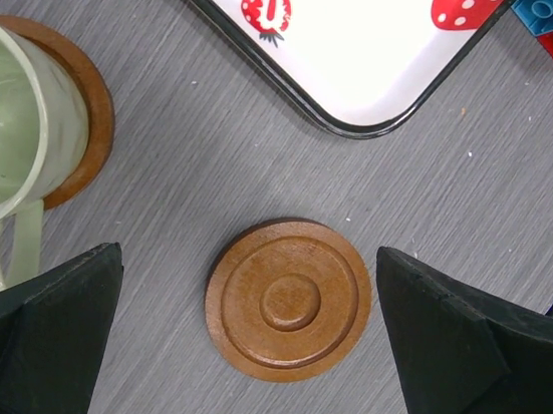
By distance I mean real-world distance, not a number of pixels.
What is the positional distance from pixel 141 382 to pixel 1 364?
0.22 m

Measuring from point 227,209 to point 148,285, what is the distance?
0.07 metres

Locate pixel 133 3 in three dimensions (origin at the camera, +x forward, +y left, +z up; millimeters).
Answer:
(242, 82, 117)

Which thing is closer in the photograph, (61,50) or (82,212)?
(61,50)

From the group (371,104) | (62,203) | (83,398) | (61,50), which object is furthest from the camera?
(371,104)

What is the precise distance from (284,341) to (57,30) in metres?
0.23

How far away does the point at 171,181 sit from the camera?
0.26 m

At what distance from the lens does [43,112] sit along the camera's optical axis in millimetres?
154

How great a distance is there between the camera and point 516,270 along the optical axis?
32.2 cm

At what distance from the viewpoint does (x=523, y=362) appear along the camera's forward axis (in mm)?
71

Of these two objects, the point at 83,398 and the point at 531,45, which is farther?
the point at 531,45

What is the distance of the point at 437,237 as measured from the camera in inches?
12.01

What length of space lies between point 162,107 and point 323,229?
0.12 meters

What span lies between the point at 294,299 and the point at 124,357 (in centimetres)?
11.6

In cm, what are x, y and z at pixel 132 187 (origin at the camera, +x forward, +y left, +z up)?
(25.9, 8.7, 1.2)

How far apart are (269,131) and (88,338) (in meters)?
0.18

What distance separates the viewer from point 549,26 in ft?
0.92

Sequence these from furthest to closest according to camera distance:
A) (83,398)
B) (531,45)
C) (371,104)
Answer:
(531,45) → (371,104) → (83,398)

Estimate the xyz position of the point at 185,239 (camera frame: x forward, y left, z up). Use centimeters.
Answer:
(27.1, 5.8, -2.0)

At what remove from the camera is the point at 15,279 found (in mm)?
184

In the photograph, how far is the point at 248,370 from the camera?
28.2 centimetres

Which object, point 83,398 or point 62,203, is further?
point 62,203

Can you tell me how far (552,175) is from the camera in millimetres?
315
